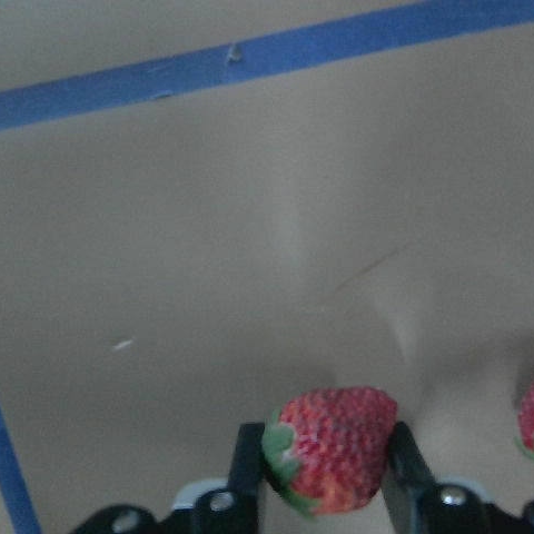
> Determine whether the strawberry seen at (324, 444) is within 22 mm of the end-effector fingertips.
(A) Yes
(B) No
B
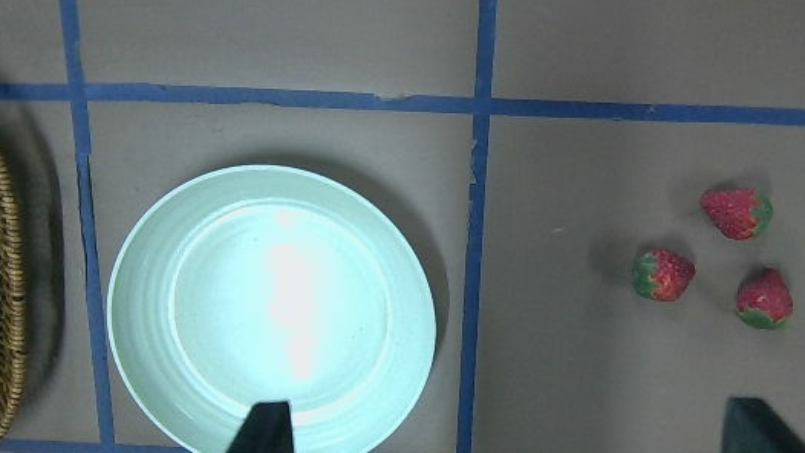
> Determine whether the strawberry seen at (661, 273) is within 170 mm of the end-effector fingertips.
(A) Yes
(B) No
B
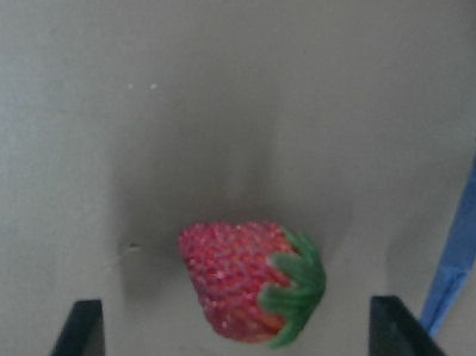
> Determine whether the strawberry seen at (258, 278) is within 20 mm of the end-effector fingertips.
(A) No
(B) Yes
A
